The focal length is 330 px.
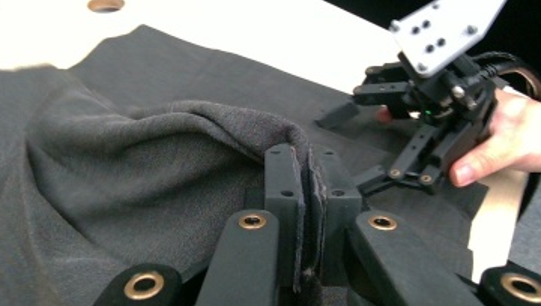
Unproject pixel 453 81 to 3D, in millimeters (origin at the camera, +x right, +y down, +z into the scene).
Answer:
(116, -45, 205)

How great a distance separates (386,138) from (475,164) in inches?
3.90

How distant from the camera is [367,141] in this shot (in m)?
0.32

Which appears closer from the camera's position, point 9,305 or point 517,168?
point 9,305

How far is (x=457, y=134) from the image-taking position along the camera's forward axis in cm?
22.9

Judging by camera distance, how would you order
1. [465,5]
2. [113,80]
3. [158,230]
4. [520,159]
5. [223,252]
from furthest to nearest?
1. [113,80]
2. [520,159]
3. [158,230]
4. [465,5]
5. [223,252]

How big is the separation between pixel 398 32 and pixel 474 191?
174 millimetres

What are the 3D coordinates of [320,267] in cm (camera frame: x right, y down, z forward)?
(1.3, 3.0, 8.5)

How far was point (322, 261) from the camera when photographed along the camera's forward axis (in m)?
0.08

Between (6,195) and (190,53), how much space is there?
0.23 m

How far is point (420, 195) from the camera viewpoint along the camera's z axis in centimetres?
28.6

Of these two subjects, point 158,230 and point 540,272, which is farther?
point 540,272

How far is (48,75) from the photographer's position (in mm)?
312

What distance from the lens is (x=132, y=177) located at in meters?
0.22

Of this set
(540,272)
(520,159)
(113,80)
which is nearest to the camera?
(520,159)

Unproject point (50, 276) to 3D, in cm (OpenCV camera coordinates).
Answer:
(-12.7, 7.1, 18.6)

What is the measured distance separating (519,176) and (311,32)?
294 mm

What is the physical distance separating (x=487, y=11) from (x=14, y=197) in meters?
0.31

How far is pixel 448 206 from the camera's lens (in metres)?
0.28

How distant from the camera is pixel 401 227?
70mm

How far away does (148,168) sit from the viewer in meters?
0.21

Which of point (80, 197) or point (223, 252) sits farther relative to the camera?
point (80, 197)

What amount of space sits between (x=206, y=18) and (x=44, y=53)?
0.623ft
